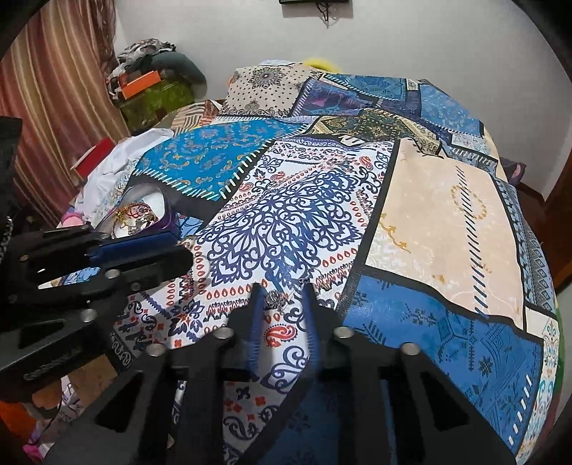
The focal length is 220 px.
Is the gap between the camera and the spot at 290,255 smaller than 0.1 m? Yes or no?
no
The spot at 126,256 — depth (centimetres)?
~11.0 cm
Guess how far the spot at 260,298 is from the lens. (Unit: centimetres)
~10.9 cm
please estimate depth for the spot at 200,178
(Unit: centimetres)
~28.0 cm
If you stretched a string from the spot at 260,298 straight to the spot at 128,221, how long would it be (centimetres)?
~20.0 cm
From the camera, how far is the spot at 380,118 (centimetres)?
~34.9 cm
